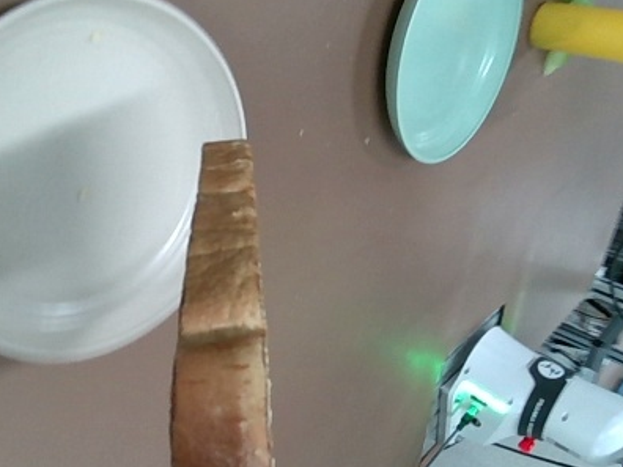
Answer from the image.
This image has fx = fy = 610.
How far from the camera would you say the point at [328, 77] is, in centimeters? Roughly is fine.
48 cm or so.

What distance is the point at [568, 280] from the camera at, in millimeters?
The depth is 1365 mm.

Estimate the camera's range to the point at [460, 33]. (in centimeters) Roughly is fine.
59 cm or so.

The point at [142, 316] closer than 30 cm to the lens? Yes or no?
no

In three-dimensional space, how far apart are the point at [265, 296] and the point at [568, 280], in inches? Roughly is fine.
About 41 in apart.

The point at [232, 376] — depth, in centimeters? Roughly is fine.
Depth: 11 cm.

